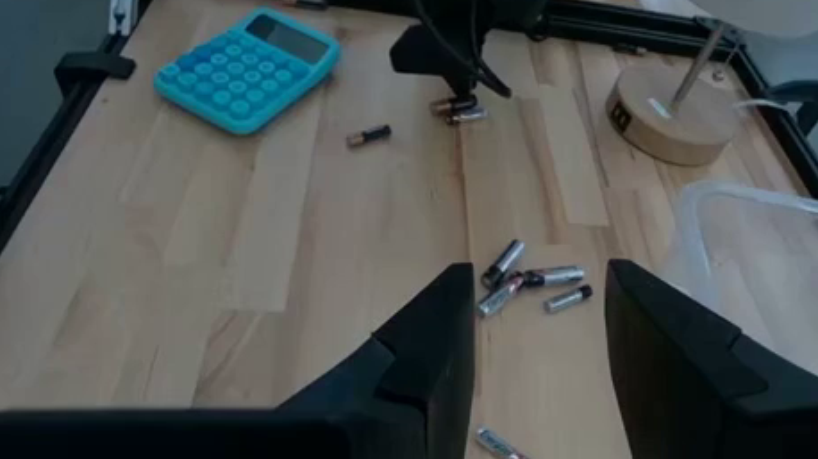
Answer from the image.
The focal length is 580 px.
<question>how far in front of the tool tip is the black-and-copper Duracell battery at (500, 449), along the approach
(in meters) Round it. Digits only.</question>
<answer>0.19</answer>
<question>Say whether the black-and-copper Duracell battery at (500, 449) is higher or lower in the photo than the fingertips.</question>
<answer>lower</answer>
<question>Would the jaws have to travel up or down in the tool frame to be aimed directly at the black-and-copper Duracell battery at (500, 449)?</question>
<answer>down</answer>
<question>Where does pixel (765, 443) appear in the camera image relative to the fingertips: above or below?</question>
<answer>below</answer>
